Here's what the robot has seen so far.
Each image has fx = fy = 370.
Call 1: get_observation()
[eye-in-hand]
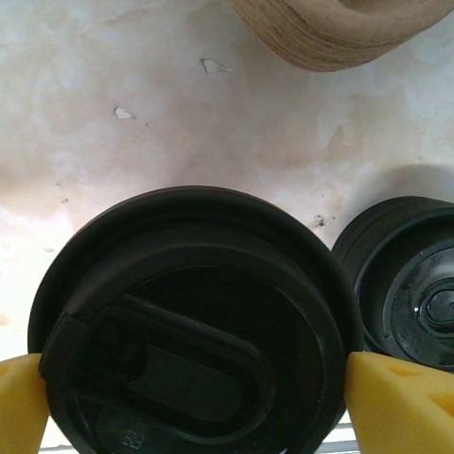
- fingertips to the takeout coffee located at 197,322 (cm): 0 to the left / 2 up / 0 back
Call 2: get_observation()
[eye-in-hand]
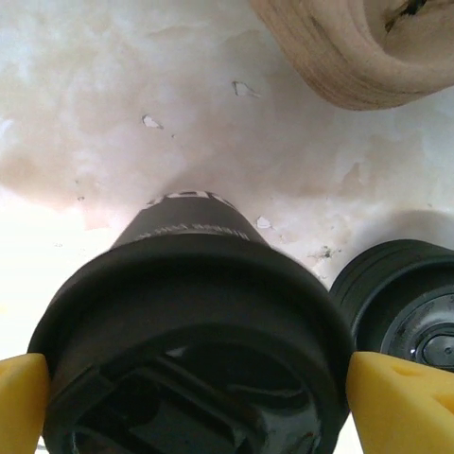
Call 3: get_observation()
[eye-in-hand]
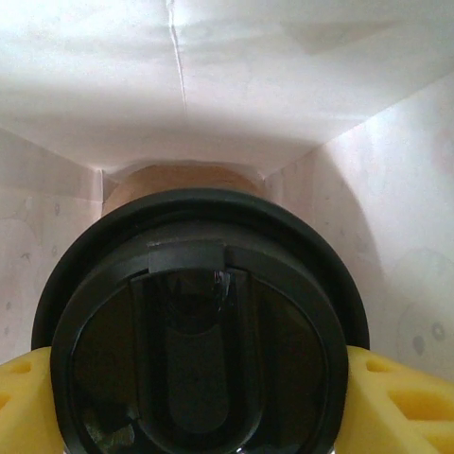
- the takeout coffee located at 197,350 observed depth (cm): 8
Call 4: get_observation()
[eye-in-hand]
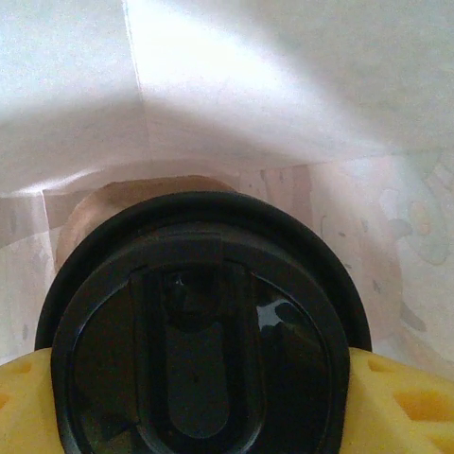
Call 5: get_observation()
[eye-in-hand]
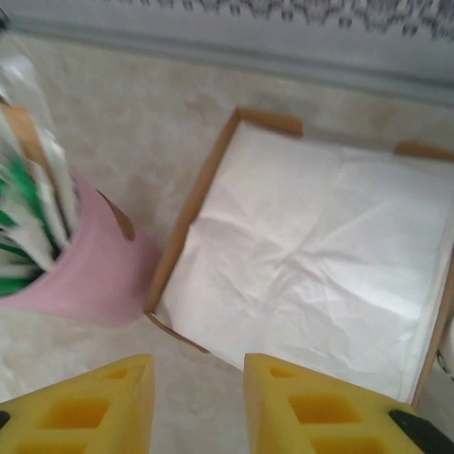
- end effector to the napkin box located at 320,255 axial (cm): 19
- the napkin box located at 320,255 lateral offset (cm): 10 to the right
